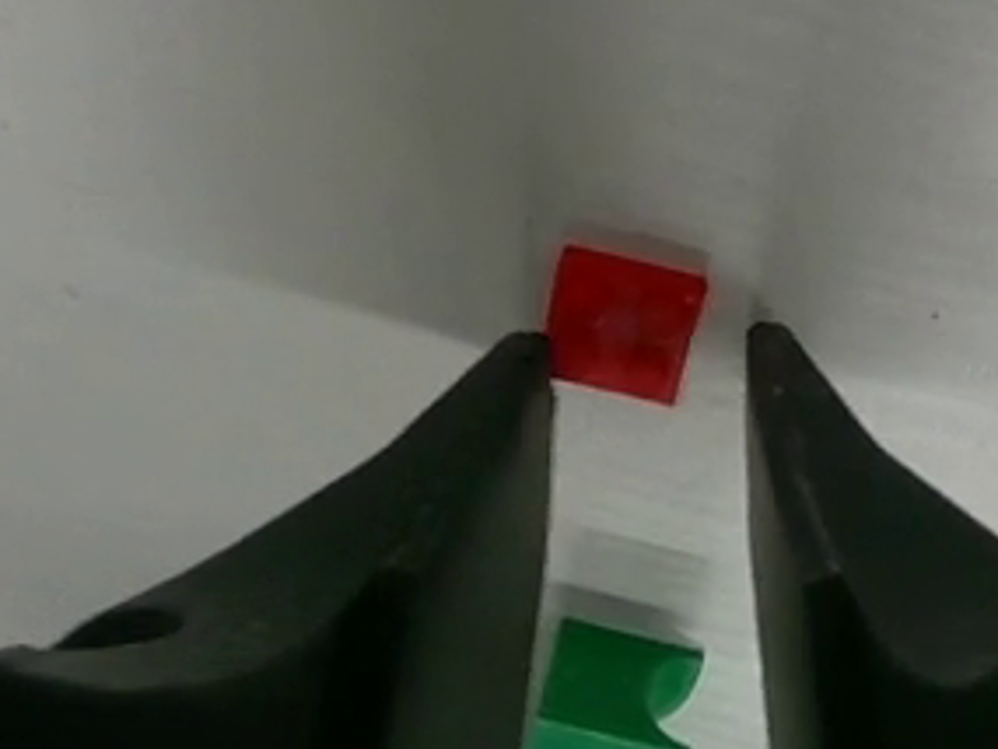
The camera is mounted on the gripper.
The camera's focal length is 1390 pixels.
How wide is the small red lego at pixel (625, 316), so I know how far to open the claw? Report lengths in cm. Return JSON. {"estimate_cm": 1.5}
